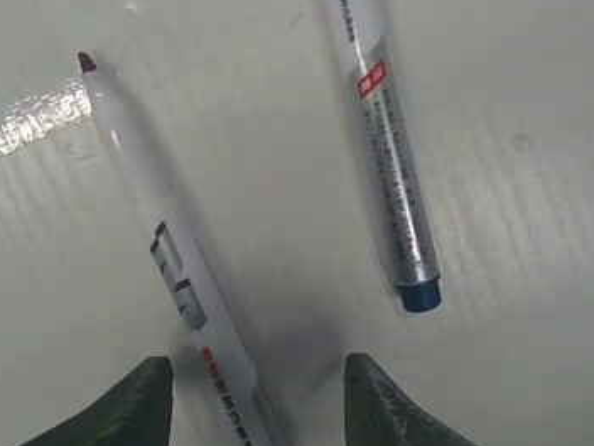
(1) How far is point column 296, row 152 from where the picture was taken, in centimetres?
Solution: 14.2 centimetres
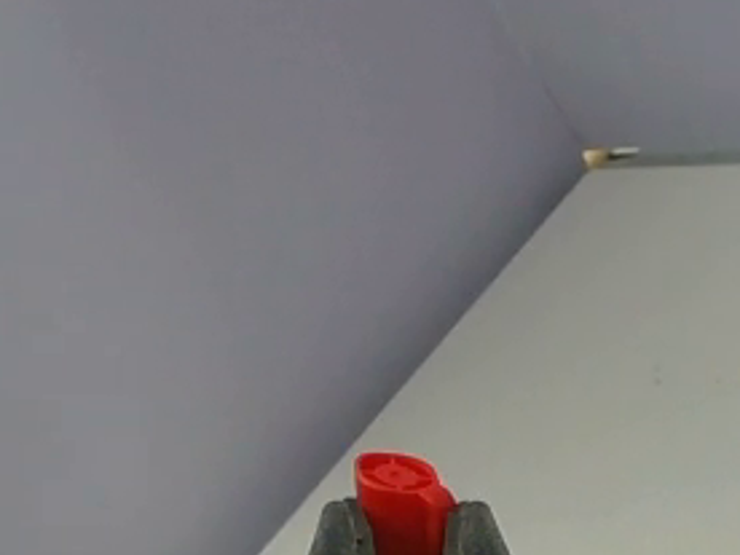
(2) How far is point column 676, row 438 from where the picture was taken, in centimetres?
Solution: 60.1 centimetres
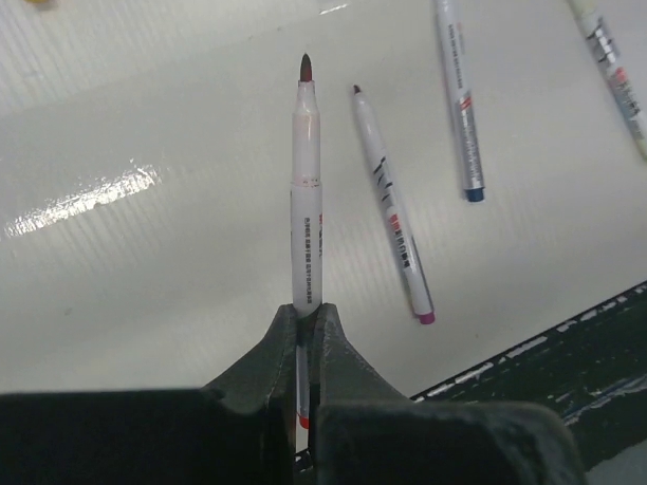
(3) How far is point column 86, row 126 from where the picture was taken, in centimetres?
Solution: 18.2 centimetres
